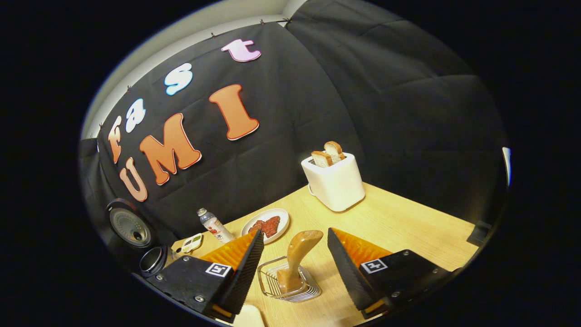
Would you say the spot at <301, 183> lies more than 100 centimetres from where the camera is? Nope
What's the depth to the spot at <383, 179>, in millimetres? 696 millimetres
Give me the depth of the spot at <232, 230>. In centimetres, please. 55.6 centimetres
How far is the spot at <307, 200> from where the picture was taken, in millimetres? 574 millimetres
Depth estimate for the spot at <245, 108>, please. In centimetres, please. 62.3 centimetres
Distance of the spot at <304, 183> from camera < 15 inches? Nope
